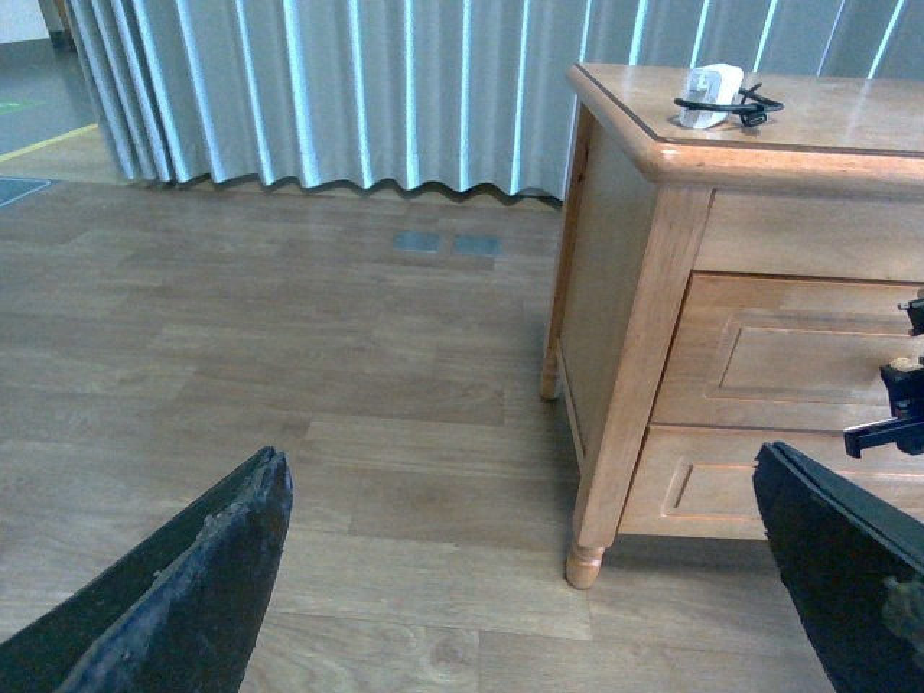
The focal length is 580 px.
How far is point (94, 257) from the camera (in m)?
1.373
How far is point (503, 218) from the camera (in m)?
1.703
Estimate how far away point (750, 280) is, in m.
0.433
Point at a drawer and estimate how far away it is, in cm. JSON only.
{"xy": [784, 354], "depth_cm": 46.8}
